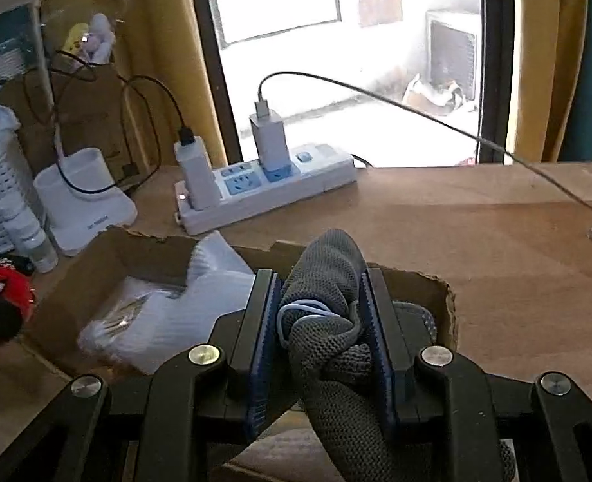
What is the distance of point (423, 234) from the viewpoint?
1.117 feet

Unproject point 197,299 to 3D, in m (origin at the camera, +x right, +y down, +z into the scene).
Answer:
(-0.057, 0.035, 0.223)

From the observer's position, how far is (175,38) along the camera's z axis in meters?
0.47

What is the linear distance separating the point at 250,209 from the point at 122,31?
0.32 m

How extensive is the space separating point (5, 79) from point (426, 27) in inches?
63.34

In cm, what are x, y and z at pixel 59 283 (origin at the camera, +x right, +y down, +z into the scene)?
(-17.6, 3.8, 25.9)

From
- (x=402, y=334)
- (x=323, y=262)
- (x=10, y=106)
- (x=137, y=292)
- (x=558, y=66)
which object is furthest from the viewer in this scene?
(x=558, y=66)

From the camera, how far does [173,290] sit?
0.886 ft

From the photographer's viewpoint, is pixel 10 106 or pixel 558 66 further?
pixel 558 66

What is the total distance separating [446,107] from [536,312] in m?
1.68

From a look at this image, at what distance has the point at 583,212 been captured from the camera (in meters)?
0.31

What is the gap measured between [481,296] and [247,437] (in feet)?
0.82

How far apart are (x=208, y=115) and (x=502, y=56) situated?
0.91m

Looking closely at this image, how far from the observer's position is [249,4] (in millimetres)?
1628

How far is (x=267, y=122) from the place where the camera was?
0.38 metres

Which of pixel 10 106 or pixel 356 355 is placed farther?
pixel 10 106

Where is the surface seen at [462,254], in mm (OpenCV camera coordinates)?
(137, 14, 311)

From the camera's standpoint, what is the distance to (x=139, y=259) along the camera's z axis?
30.5 centimetres

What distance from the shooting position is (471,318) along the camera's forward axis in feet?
0.86

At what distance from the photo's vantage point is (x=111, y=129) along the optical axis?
0.44m

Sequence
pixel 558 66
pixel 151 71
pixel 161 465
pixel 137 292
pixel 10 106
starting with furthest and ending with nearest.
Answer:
pixel 558 66 → pixel 151 71 → pixel 10 106 → pixel 137 292 → pixel 161 465

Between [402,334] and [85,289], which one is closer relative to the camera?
[402,334]

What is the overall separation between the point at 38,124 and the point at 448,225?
0.47 metres
